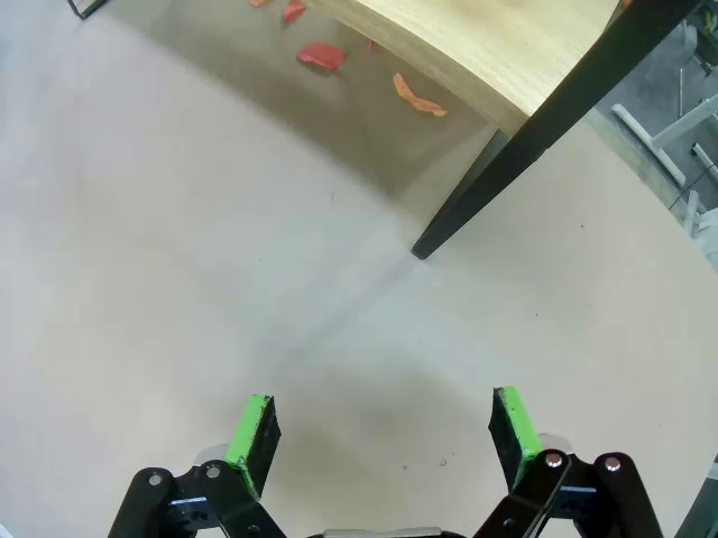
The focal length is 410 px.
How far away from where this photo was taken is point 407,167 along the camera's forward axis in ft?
0.913

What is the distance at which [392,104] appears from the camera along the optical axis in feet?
0.939

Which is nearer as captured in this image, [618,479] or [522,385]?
[618,479]

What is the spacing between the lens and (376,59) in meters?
0.292

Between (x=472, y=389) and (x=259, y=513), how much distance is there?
0.675 feet

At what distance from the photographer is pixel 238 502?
8.4 cm

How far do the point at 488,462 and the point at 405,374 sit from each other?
0.089 metres

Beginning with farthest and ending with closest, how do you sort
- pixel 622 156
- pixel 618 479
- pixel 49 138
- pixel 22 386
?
pixel 622 156 → pixel 49 138 → pixel 22 386 → pixel 618 479

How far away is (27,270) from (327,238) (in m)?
0.234

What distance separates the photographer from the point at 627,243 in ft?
0.958

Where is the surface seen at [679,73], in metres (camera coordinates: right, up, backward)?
(1.788, 1.142, -1.500)

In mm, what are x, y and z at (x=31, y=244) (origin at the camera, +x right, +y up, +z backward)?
(-250, 26, -238)

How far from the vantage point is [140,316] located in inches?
9.52

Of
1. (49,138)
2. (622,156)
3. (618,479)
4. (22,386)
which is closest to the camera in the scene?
(618,479)

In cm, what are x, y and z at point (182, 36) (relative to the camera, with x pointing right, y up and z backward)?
(-14.9, 20.8, -28.0)

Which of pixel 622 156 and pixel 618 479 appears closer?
pixel 618 479

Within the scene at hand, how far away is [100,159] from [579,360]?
1.294 ft

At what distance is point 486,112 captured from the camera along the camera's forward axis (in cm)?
12.2

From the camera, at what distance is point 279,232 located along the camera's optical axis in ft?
0.856

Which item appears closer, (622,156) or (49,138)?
(49,138)

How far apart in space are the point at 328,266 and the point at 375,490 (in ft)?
0.497

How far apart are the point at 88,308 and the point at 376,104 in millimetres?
257

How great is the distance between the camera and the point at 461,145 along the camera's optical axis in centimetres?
28.7
